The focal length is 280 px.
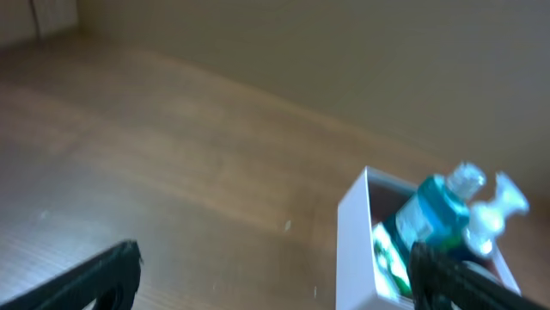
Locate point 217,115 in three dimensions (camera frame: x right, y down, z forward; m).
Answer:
(-0.115, -0.079, 0.556)

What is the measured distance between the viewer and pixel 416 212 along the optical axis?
1.245 ft

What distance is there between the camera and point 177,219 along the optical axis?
362 mm

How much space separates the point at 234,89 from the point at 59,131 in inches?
13.76

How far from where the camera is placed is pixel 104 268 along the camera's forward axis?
76 millimetres

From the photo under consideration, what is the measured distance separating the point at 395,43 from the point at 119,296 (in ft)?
2.053

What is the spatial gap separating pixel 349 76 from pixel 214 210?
0.430 m

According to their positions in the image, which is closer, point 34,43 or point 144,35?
point 34,43

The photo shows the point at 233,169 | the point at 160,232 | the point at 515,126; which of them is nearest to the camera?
the point at 160,232

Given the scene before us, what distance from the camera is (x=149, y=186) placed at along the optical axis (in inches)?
15.15

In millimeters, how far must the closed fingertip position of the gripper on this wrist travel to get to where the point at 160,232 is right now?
289

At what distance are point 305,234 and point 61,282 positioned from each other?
36.4 cm

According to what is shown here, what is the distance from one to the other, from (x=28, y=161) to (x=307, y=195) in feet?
1.287

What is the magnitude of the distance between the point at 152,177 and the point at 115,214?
7.3cm

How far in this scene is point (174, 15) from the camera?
615 millimetres

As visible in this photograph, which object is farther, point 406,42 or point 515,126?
point 515,126

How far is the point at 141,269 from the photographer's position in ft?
0.995

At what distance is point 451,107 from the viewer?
62.6 cm

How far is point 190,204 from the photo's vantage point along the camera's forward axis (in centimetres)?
38.4

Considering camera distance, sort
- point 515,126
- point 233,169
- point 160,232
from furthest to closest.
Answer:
point 515,126
point 233,169
point 160,232

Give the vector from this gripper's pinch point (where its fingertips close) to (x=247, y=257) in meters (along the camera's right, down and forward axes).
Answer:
(-0.035, 0.095, 0.258)

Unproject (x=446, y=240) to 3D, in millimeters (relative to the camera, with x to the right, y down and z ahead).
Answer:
(227, 113, 367)

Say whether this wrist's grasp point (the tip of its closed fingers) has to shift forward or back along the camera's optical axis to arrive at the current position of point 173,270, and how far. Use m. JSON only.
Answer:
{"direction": "forward", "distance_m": 0.217}

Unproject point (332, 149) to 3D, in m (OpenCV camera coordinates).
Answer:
(0.120, -0.013, 0.594)

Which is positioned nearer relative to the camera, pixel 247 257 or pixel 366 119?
pixel 247 257

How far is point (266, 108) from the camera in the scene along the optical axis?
636 mm

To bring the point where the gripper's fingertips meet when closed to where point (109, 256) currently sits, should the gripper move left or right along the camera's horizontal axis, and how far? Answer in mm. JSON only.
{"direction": "left", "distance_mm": 46}
